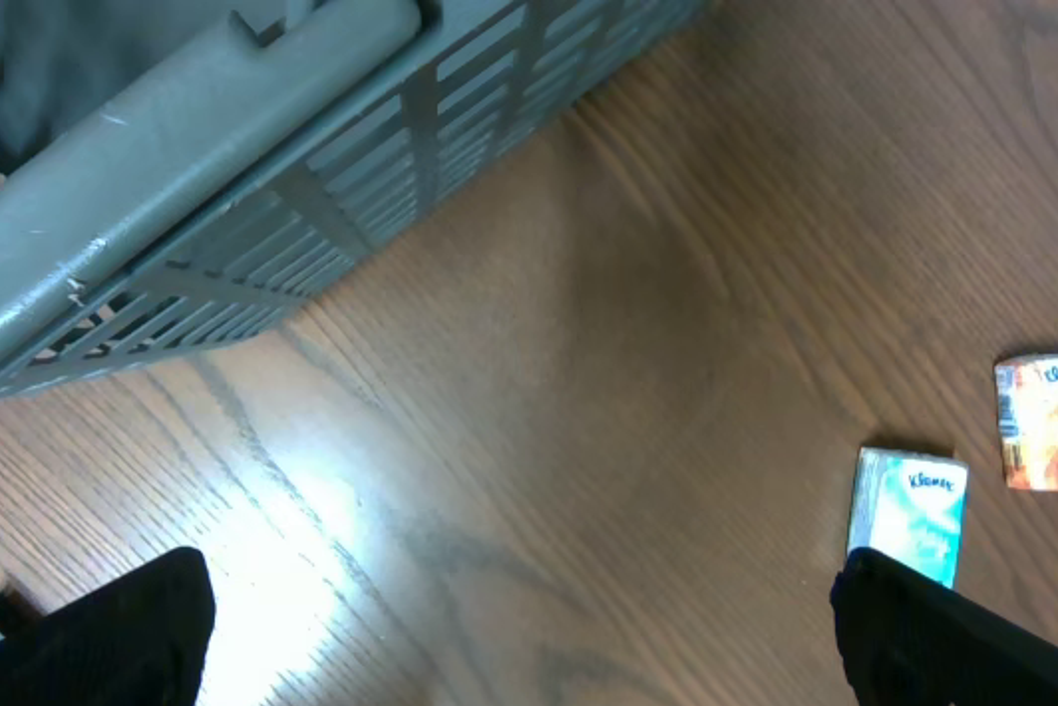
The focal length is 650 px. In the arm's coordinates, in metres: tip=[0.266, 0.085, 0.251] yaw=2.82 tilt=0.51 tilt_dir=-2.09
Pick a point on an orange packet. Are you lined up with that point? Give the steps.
Orange packet: at (1055, 386)
Spot straight below the gripper: (462, 441)
Offset right in the image ≈ 0.326 m
Offset up in the image ≈ 0.034 m
Image right, in the arm's axes = (cos(yaw), sin(yaw)) = (cos(2.82), sin(2.82)) = (-0.949, 0.316)
Image up, in the arm's axes = (-sin(yaw), cos(yaw)) = (-0.316, -0.949)
Move = offset right × image right + offset up × image up = 0.326 × (-0.949, 0.316) + 0.034 × (-0.316, -0.949) = (-0.320, 0.071) m
New position = tip + move = (0.266, 0.085) + (-0.320, 0.071) = (-0.054, 0.156) m
Length of the move = √((-0.320)² + 0.071²) = 0.328 m
Lined up (within 0.02 m)? 0.328 ≥ 0.02, so no
